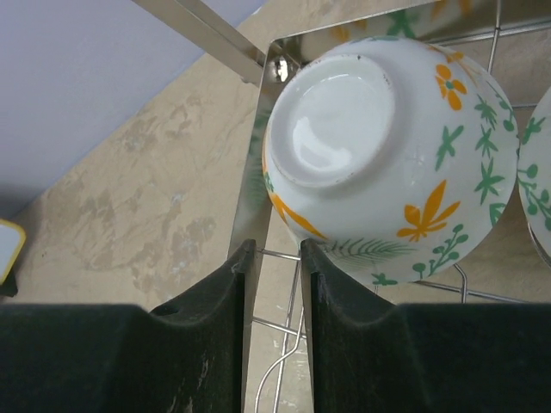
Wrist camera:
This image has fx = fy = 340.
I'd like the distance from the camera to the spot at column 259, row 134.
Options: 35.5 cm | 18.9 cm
18.9 cm

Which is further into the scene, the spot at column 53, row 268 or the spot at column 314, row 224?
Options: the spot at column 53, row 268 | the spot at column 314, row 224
the spot at column 53, row 268

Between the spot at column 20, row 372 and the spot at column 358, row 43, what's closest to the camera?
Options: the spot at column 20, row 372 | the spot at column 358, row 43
the spot at column 20, row 372

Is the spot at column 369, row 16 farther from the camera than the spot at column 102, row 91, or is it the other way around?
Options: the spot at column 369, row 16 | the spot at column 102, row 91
the spot at column 102, row 91

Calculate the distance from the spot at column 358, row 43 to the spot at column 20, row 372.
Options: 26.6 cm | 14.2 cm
14.2 cm

